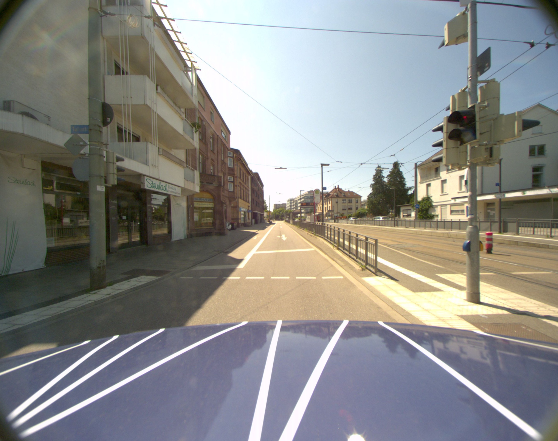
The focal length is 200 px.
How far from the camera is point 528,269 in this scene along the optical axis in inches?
226

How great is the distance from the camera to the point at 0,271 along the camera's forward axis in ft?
16.4

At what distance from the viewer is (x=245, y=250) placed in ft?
36.5

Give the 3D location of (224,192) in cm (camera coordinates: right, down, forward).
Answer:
(-722, -392, 2562)

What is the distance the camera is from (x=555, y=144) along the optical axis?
22404 mm

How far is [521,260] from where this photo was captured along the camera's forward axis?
22.3 ft

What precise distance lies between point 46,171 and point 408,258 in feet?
41.3

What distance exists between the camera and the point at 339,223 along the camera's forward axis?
133ft

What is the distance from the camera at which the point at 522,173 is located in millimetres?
23141

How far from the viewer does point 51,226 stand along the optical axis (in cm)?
640

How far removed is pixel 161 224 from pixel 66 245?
568cm

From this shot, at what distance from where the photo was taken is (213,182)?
17768 millimetres

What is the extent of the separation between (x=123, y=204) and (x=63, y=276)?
425 cm

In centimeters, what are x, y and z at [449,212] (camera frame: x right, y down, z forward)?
(2465, -144, 2858)

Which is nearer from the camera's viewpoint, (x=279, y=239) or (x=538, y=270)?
(x=538, y=270)

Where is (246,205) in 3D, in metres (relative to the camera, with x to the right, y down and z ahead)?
(-7.24, -3.59, 41.88)

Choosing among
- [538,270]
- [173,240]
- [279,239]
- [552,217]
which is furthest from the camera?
[552,217]

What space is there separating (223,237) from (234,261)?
30.5 feet

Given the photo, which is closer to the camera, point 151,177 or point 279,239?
point 151,177

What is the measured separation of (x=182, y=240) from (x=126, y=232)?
4227mm

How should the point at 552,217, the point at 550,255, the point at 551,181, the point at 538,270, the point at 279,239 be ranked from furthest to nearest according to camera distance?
1. the point at 551,181
2. the point at 552,217
3. the point at 279,239
4. the point at 550,255
5. the point at 538,270

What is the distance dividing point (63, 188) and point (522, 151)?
135ft

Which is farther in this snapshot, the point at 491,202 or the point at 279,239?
the point at 491,202
